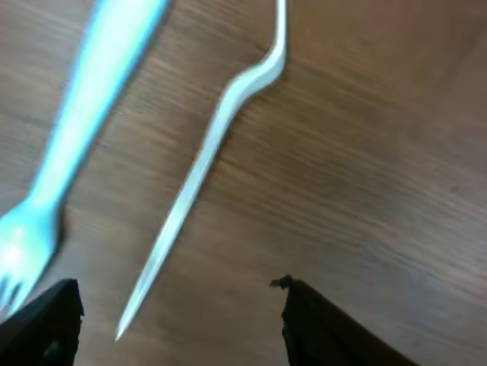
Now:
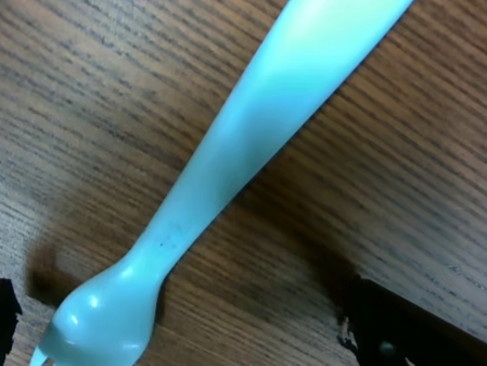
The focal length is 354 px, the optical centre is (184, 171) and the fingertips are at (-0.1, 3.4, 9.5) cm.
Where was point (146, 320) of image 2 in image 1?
[49, 235]
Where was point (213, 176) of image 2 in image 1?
[74, 132]
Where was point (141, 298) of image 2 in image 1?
[46, 217]
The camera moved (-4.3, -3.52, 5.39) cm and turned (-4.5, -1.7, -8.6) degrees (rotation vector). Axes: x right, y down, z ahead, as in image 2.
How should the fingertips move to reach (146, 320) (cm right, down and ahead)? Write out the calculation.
Same point in image 1: (49, 235)
Lens distortion: small
With the camera's turn undone = (49, 235) rotated by (4.5, 1.7, 8.6) degrees = (56, 187)
Shift in y = 187 - 320 = -133 px
Pixels from centre = 187 - 171 = 16 px
Depth = (focal length * move down - pixels from centre * move ahead) / shift = (354 * (-3.52) - 16 * 5.39) / (-133) = (-1246.08 - 86.24) / (-133) = -1332.32 / (-133) = 10.0 cm
Right of the camera = (x - centre x) * depth / focal length = (146 - 184) * 10.0 / 354 = -1.1 cm
Down from the camera = (y - centre y) * depth / focal length = (320 - 171) * 10.0 / 354 = 4.2 cm
Offset = (right, down, depth) - fingertips = (-1.1, 4.2, 10.0) - (-0.1, 3.4, 9.5) = (-1.0, 0.8, 0.5) cm
Is that point where the fingertips would close? maybe
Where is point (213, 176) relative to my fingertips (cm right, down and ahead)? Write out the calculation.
Same point in image 1: (74, 132)
Lens distortion: small
With the camera's turn undone = (74, 132) rotated by (4.5, 1.7, 8.6) degrees = (93, 89)
Shift in x = 93 - 213 = -120 px
Pixels from centre = 93 - 184 = -91 px
Depth = (focal length * move right - pixels from centre * move ahead) / shift = (354 * (-4.3) - (-91) * 5.39) / (-120) = (-1522.2 - (-490.49)) / (-120) = -1031.71 / (-120) = 8.6 cm
Right of the camera = (x - centre x) * depth / focal length = (213 - 184) * 8.6 / 354 = 0.7 cm
Down from the camera = (y - centre y) * depth / focal length = (176 - 171) * 8.6 / 354 = 0.1 cm
Offset = (right, down, depth) - fingertips = (0.7, 0.1, 8.6) - (-0.1, 3.4, 9.5) = (0.8, -3.3, -0.9) cm
Is that point where the fingertips would close? no
